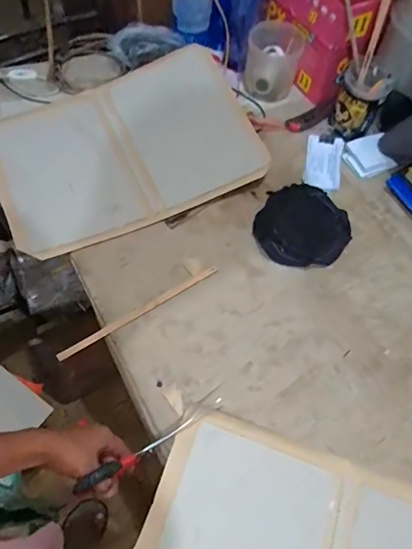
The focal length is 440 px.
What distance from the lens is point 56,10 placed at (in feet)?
2.98

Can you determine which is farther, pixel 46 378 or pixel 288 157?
pixel 46 378

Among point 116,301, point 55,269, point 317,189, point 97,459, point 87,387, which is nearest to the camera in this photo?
point 97,459

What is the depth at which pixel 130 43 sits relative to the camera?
2.868 ft

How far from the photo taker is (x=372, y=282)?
766 millimetres

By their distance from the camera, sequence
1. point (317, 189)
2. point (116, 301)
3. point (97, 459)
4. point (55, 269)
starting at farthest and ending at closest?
point (55, 269) > point (317, 189) > point (116, 301) > point (97, 459)

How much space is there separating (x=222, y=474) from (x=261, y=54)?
0.83m

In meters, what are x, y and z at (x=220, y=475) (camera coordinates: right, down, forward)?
(0.025, 0.349, 0.758)

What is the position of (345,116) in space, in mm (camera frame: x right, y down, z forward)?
(278, -314, 869)

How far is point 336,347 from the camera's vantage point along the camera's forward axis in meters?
0.71

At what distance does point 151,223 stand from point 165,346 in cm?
22.7

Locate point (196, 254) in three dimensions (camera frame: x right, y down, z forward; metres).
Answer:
(-0.017, -0.036, 0.765)

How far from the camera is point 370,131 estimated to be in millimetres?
893

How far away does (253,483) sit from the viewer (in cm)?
73.7

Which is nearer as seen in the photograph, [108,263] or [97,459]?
[97,459]

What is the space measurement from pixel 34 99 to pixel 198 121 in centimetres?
34.1

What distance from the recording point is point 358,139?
884 mm

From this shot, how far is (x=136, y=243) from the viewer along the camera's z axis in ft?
2.52

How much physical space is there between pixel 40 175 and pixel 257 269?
0.49 meters

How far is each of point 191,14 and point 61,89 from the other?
12.18 inches

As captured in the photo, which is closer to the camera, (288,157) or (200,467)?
(200,467)

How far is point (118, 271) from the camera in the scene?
2.449 ft

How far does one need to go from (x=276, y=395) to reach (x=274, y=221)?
0.31 m
